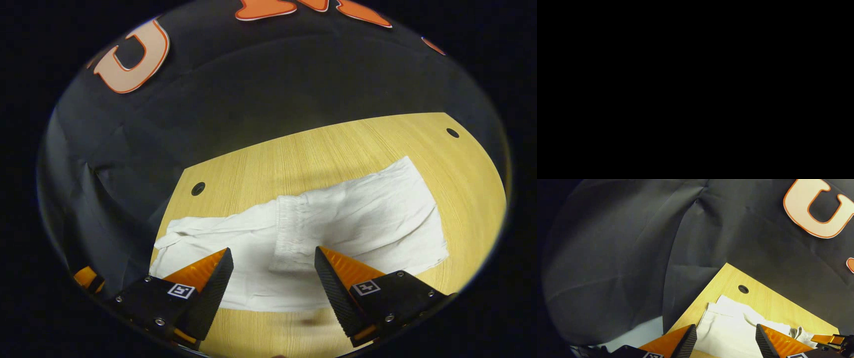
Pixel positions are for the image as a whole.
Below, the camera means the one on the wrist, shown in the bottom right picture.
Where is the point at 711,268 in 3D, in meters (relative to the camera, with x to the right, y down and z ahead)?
(0.078, 0.001, 0.604)

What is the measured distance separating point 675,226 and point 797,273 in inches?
22.72

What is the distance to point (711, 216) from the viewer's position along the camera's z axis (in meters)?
0.446

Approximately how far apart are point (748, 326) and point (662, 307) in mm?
509

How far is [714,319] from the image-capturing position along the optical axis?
1.151 feet

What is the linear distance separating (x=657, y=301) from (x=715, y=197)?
2.064ft

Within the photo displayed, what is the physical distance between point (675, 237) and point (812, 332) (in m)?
0.880

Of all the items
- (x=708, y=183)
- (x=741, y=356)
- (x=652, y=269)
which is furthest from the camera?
(x=652, y=269)

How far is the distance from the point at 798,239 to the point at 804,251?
0.216 feet

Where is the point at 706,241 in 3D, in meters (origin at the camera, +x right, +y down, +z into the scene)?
(0.042, -0.131, 0.521)

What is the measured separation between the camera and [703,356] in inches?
9.61

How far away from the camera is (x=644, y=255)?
46.1cm

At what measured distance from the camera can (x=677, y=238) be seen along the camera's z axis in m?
0.509

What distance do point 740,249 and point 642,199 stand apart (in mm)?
448

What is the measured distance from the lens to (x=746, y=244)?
481mm

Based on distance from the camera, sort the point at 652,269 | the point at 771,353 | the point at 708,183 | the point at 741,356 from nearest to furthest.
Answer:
the point at 771,353 → the point at 741,356 → the point at 708,183 → the point at 652,269

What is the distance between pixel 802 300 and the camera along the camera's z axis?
47.8 centimetres

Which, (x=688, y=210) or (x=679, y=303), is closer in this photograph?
(x=688, y=210)

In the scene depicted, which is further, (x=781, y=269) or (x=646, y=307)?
(x=646, y=307)

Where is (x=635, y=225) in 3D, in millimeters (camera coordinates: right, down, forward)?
(-209, -159, 363)

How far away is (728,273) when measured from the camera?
0.588 meters

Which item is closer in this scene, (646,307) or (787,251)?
(787,251)

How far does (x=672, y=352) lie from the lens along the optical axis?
81 mm
